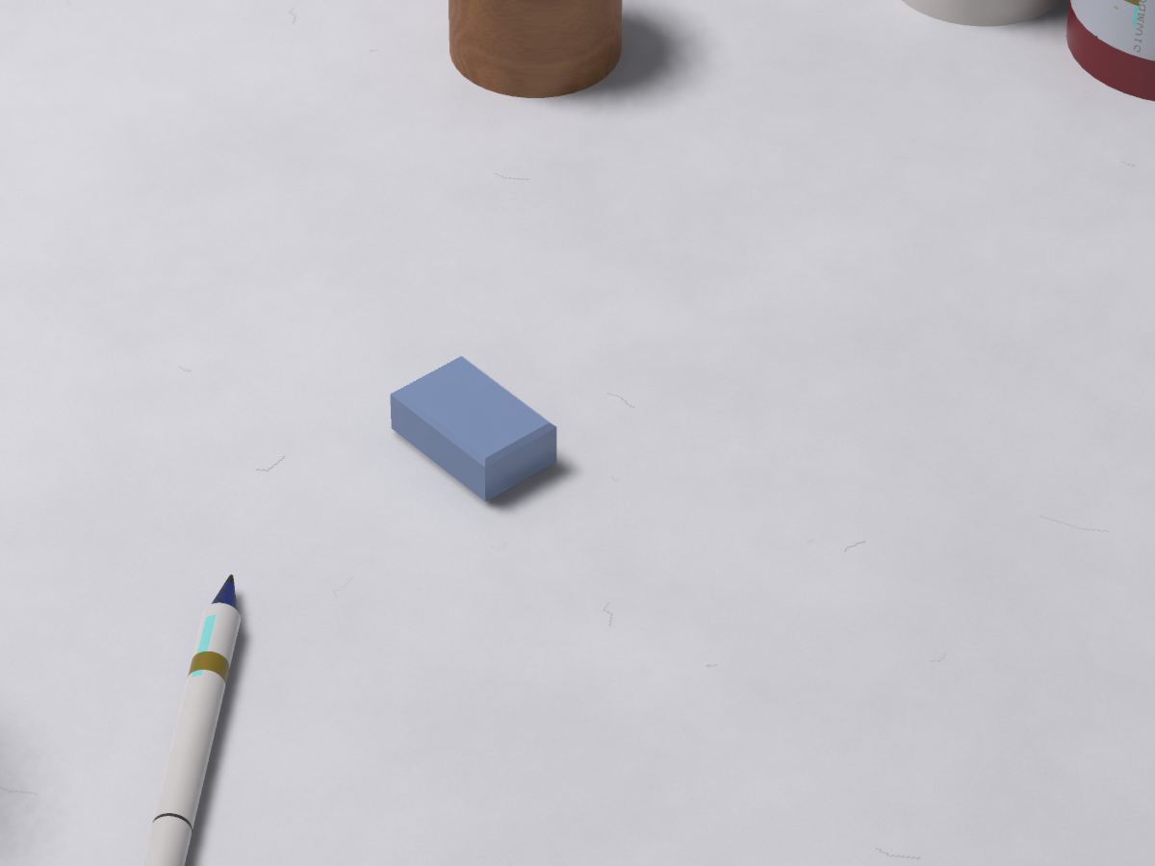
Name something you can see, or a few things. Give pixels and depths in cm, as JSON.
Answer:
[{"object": "block", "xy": [474, 428], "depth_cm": 103.4}]

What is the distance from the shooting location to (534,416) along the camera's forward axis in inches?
40.86

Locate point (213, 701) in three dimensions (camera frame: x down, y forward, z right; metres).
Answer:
(0.068, 0.963, -0.093)

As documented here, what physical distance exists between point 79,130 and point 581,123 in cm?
15.5

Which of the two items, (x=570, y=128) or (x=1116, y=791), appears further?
(x=570, y=128)

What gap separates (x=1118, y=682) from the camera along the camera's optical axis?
0.981m

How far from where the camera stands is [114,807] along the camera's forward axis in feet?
3.104

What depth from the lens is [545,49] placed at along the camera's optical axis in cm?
116.7

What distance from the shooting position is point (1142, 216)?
113.3cm

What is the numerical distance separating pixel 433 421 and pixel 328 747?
4.48 inches

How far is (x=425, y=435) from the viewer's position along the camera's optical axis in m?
1.042

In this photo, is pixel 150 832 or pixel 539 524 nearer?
pixel 150 832

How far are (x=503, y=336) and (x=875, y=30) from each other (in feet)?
0.636

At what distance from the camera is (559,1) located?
1.156 metres

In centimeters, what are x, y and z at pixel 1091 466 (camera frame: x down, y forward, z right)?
(0.9, 104.6, 14.2)

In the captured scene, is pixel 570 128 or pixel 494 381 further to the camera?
pixel 570 128

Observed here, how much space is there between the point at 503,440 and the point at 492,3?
18.6 cm

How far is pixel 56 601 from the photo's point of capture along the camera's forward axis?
39.49 inches
